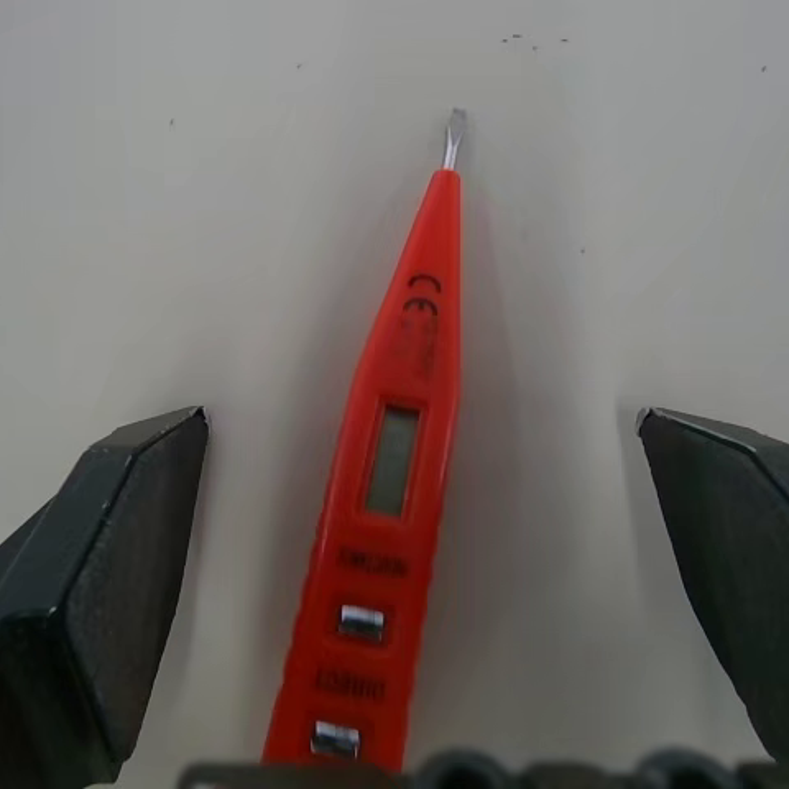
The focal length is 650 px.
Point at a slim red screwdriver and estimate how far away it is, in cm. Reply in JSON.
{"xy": [400, 492], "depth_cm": 9.3}
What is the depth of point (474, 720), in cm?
9.2
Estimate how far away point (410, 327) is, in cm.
10.2
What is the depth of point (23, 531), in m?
0.07
